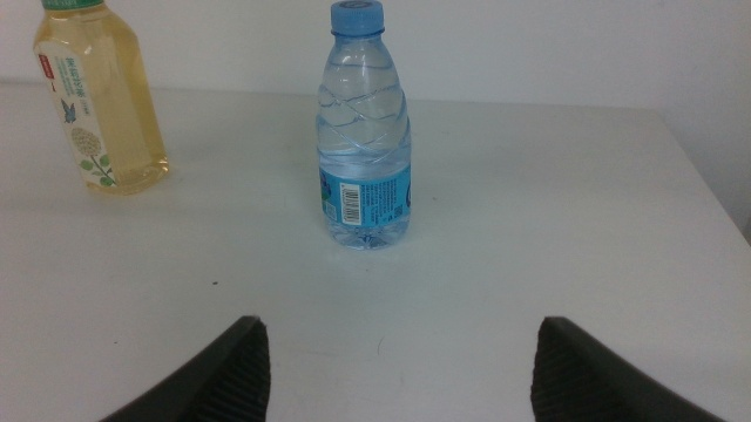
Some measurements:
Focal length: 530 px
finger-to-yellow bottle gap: 38.5 cm.
